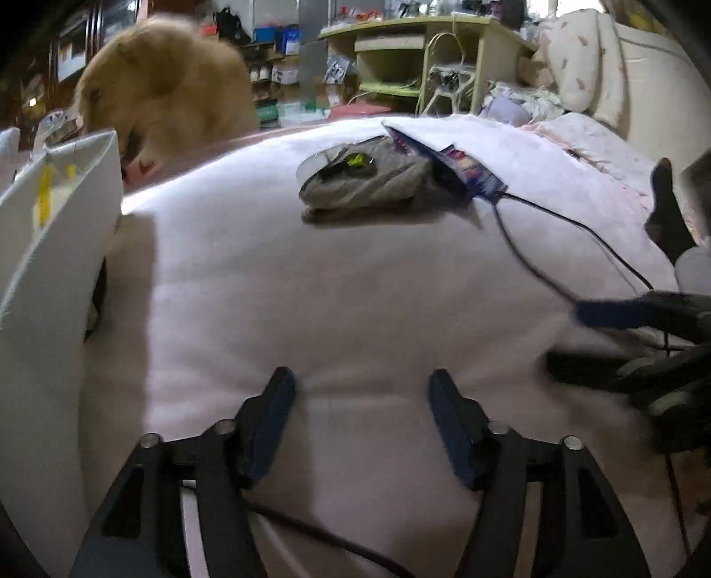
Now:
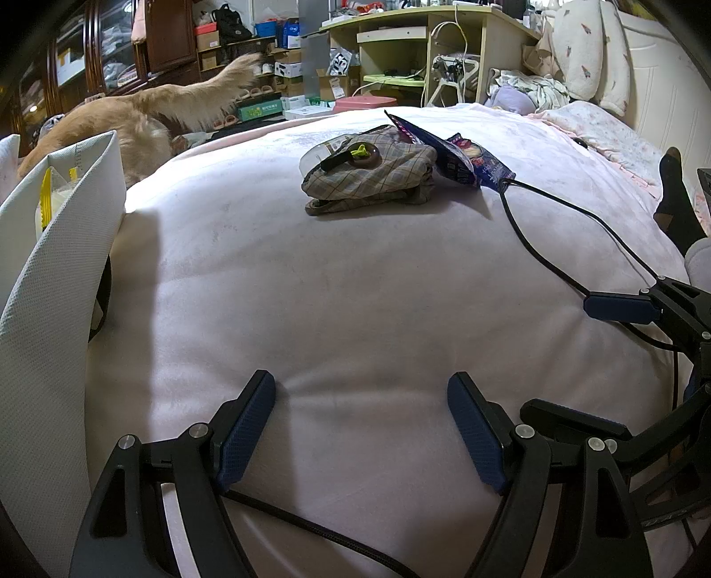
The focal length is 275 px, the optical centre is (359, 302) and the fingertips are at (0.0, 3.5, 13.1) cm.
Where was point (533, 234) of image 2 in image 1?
[525, 244]
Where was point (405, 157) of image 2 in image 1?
[401, 168]
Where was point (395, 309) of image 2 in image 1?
[390, 317]
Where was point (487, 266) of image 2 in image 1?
[479, 275]
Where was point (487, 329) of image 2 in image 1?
[478, 337]
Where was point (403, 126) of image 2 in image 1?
[398, 137]
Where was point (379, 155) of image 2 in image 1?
[375, 166]
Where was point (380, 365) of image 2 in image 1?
[375, 371]
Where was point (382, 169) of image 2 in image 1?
[378, 180]
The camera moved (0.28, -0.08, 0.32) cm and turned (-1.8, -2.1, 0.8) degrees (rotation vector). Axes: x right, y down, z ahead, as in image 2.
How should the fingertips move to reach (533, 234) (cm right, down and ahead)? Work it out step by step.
In image 1: (525, 244)
Lens distortion: too large to triangulate
Depth by eye ~ 18.0 cm
Right of the camera ~ 13.7 cm
Down from the camera ~ -5.4 cm
Offset = (right, down, depth) - fingertips = (13.7, -5.4, 18.0) - (0.0, 3.5, 13.1) = (13.7, -8.9, 4.9) cm
Is that point where the fingertips would close? no
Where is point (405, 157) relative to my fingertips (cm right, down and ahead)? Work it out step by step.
In image 1: (401, 168)
Lens distortion: too large to triangulate
Depth by eye ~ 16.1 cm
Right of the camera ~ 3.0 cm
Down from the camera ~ -9.5 cm
Offset = (right, down, depth) - fingertips = (3.0, -9.5, 16.1) - (0.0, 3.5, 13.1) = (3.0, -13.0, 3.0) cm
Is that point where the fingertips would close? no
